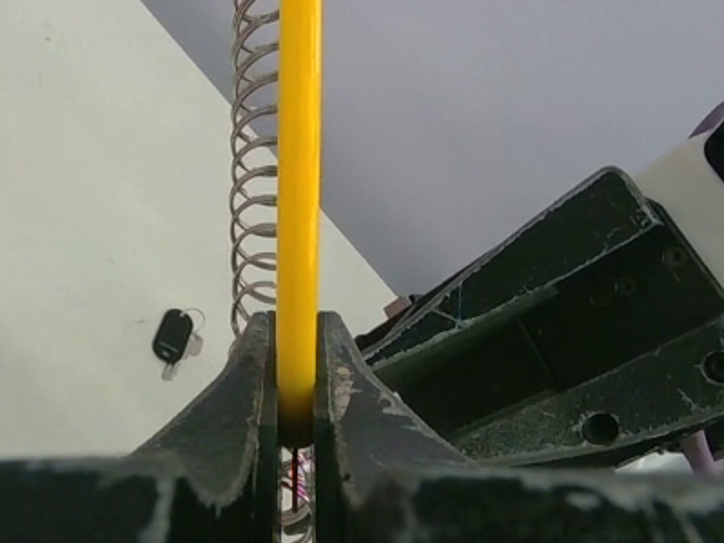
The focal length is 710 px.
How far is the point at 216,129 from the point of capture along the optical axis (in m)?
0.693

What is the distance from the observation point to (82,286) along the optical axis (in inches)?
17.77

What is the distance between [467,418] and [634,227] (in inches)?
2.74

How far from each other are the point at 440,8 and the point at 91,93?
13.69 inches

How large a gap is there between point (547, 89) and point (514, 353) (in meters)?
0.545

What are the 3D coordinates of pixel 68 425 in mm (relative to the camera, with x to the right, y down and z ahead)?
(-163, 86, 386)

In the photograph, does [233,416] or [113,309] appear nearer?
[233,416]

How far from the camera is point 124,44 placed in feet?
2.171

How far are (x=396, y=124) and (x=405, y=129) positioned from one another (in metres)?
0.011

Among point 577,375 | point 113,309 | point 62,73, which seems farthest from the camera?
point 62,73

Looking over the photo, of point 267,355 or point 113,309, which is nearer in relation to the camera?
point 267,355

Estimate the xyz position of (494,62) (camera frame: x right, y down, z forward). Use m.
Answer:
(0.130, -0.207, 0.702)

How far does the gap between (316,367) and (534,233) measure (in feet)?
0.340

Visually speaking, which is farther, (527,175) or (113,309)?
(527,175)

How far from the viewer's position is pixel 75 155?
1.703ft

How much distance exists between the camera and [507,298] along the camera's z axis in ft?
0.631

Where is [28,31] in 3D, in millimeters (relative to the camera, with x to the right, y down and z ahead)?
(-281, -201, 565)

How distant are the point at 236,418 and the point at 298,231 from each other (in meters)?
0.026

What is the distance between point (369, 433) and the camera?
0.282 feet

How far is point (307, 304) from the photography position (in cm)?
10.0

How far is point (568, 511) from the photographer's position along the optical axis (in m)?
0.033

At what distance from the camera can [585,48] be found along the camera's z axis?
67.4 cm

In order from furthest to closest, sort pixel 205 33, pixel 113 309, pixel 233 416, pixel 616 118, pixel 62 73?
pixel 205 33, pixel 616 118, pixel 62 73, pixel 113 309, pixel 233 416
